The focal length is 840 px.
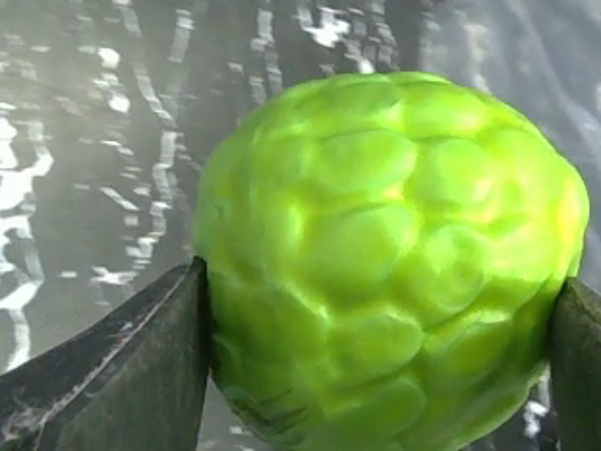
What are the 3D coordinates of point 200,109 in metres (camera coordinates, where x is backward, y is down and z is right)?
(-0.424, -0.059, -0.049)

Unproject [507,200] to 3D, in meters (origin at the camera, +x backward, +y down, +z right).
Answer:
(-0.125, -0.004, 0.032)

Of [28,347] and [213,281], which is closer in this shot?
[213,281]

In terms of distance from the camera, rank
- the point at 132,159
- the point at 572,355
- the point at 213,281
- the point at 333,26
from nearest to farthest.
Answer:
the point at 572,355
the point at 213,281
the point at 132,159
the point at 333,26

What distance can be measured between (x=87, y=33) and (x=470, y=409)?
1.014ft

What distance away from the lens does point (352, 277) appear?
12.1 cm

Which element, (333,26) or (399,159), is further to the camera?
(333,26)

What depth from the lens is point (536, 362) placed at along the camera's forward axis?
0.431ft

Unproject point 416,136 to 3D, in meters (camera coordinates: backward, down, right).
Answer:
(-0.129, -0.014, 0.018)

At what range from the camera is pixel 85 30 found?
389 millimetres

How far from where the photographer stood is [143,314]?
115mm

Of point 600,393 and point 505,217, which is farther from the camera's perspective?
point 505,217

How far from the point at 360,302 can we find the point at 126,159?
0.29 metres

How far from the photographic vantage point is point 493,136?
0.13 meters

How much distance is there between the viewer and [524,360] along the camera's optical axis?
0.424ft

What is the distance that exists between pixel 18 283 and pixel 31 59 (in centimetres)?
9.7

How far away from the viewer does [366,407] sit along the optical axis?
0.13 m

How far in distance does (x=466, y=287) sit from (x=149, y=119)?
307 millimetres

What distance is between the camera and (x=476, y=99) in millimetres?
136

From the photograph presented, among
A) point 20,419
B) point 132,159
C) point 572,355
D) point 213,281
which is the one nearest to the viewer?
point 20,419

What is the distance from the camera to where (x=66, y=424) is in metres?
0.08

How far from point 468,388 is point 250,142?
0.05 meters

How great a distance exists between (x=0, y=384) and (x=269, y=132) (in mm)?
58
